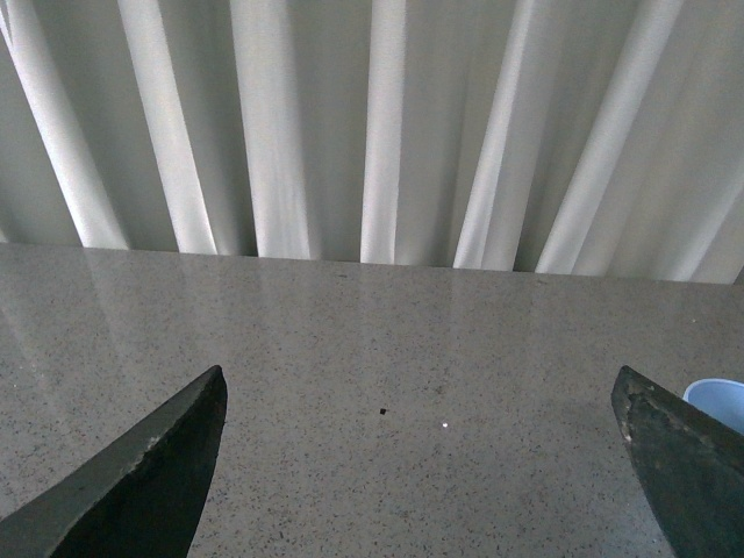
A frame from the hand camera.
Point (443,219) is 6.0 centimetres above the table.
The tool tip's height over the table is 26.0 centimetres.
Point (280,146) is 16.9 centimetres above the table.
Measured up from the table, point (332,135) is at 17.8 centimetres.
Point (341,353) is 0.0 centimetres above the table.
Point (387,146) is 17.7 centimetres above the table.
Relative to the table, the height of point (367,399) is 0.0 centimetres.
